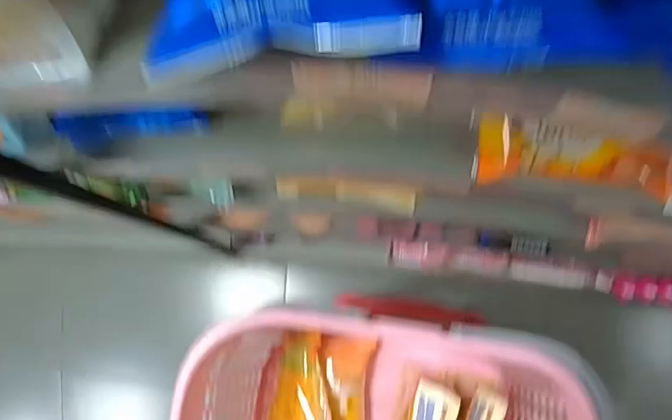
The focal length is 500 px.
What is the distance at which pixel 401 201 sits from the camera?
0.560 m

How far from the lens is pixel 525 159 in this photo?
354mm

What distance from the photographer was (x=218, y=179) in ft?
1.716

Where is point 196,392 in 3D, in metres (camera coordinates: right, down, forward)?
(-0.129, 0.164, 0.421)

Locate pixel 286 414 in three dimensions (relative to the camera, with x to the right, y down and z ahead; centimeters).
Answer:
(-6.2, 25.3, 58.2)

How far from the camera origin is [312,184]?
53.6 centimetres

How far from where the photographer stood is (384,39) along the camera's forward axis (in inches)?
6.91

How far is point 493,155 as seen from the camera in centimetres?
36.9

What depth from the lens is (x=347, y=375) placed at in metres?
0.608

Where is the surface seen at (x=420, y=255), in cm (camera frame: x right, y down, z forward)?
(15.7, 8.2, 91.7)

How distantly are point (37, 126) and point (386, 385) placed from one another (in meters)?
0.512

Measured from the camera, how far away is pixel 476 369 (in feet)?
2.002

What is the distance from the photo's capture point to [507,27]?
0.178 meters
